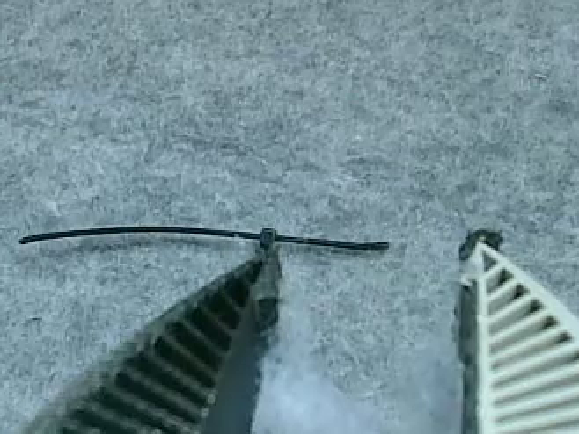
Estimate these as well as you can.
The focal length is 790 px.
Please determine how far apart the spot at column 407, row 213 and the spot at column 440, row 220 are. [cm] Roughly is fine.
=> around 1 cm
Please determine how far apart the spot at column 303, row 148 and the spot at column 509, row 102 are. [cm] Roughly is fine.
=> around 6 cm
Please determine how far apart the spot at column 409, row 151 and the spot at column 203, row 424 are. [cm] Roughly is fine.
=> around 15 cm
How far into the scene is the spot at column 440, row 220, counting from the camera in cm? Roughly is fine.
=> around 22 cm
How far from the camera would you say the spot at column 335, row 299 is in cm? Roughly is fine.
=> around 22 cm
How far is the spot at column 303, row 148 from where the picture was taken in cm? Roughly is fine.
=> around 24 cm
